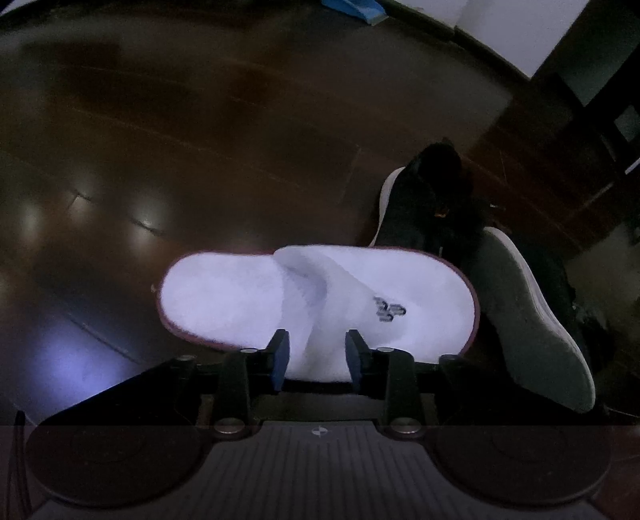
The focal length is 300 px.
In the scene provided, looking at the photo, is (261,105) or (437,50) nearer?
(261,105)

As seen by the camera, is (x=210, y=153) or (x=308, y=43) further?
(x=308, y=43)

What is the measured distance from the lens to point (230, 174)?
312 mm

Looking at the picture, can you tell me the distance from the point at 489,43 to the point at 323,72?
0.957 metres

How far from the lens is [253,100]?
37.8 centimetres

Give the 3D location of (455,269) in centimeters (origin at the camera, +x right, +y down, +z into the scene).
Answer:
(10.7, 0.0, 22.1)

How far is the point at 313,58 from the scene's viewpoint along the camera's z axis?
1.565 ft

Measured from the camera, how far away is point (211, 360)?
23.1cm

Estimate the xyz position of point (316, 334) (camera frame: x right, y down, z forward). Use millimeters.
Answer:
(-2, 42, 190)

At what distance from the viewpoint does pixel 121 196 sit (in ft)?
0.875

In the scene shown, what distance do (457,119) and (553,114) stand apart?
40.07 inches

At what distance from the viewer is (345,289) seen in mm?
189

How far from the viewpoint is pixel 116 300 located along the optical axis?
0.741 feet

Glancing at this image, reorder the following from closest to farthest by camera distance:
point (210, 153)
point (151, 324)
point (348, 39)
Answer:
point (151, 324), point (210, 153), point (348, 39)

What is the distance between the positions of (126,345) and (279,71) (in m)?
0.467

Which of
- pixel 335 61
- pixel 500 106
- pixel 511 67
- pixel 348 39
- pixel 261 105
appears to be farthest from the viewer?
pixel 511 67

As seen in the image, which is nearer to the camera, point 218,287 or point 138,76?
point 218,287

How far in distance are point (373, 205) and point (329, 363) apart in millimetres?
212

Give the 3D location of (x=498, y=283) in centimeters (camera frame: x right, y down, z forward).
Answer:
(19.8, 1.5, 29.1)

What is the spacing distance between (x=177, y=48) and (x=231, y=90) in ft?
0.692

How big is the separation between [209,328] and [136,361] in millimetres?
77

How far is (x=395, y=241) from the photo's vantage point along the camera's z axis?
0.879 feet

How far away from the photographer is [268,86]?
0.401 meters
